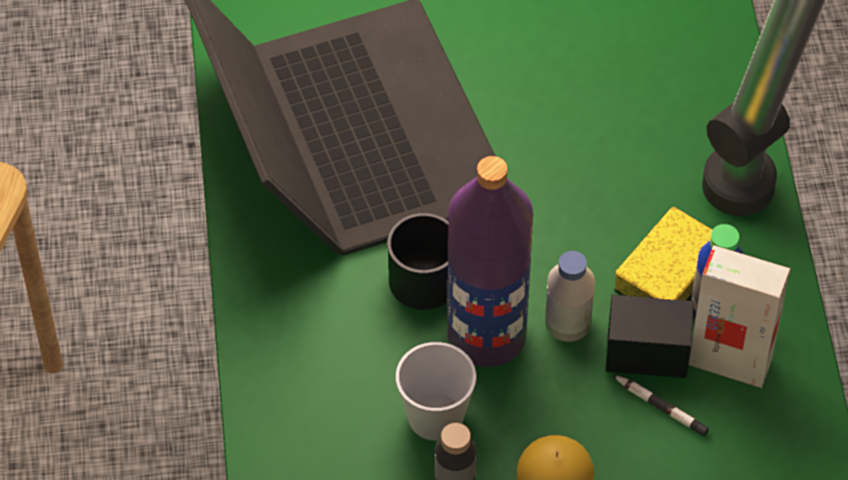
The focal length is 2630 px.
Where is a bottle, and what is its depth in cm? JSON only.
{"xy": [569, 298], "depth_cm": 284.0}
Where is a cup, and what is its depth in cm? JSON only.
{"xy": [435, 387], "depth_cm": 285.9}
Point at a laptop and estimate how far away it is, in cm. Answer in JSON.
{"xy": [350, 119], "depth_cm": 306.7}
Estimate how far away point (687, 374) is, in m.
2.885
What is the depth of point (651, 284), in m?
2.905
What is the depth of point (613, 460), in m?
2.824
